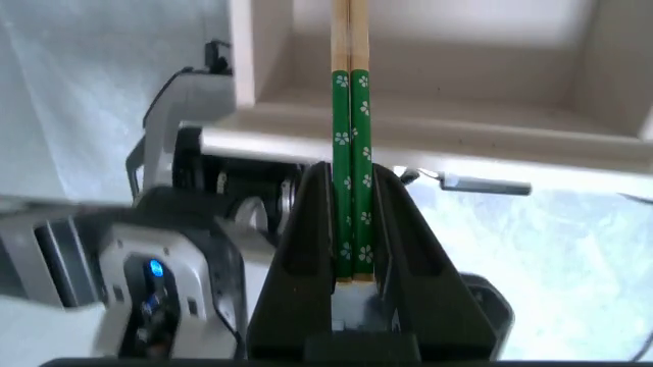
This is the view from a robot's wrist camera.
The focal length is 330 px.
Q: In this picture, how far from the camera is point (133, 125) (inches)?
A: About 37.0 in from the camera.
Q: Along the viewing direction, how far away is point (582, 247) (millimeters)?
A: That's 806 mm.
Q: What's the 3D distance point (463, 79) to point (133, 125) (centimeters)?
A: Just about 89.3 cm.
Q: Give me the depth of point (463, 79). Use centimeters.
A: I'd say 40.2 cm.
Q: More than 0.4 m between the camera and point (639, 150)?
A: No
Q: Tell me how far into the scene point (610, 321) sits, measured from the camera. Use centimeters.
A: 89.9 cm or so.
